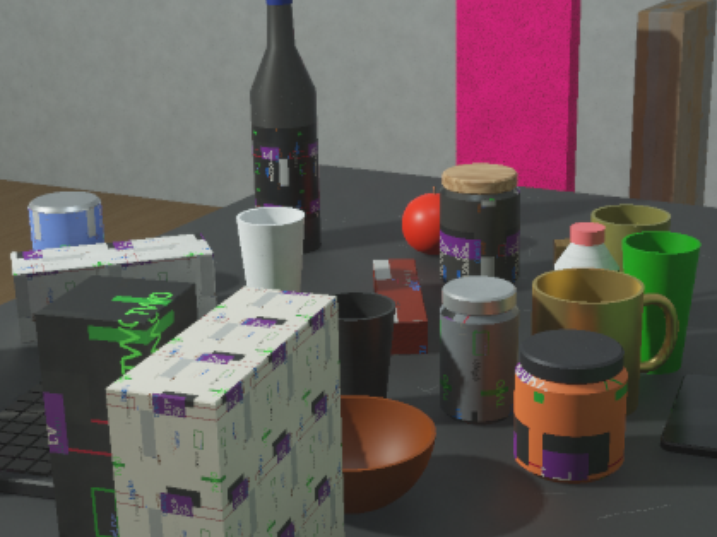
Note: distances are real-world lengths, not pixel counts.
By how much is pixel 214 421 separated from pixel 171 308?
14.7cm

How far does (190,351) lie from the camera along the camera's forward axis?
691mm

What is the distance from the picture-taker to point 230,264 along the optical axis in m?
1.470

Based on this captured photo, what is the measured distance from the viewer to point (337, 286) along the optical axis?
1.388m

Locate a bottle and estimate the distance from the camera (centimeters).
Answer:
(286, 122), 144.6 centimeters

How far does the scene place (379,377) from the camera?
104.6 centimetres

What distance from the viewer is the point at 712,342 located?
3.972 feet

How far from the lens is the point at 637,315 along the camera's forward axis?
1.041 metres

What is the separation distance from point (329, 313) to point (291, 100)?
71.4 centimetres

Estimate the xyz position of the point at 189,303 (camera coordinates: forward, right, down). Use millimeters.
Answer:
(785, -103, 21)

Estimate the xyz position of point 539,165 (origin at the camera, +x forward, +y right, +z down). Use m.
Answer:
(2.762, 0.387, -0.221)

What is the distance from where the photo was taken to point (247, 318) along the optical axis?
0.737 meters

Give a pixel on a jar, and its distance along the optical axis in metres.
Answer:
(479,223), 1.328 metres

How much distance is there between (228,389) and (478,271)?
73.0cm

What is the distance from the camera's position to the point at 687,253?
3.615 feet

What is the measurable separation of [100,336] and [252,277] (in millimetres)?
520
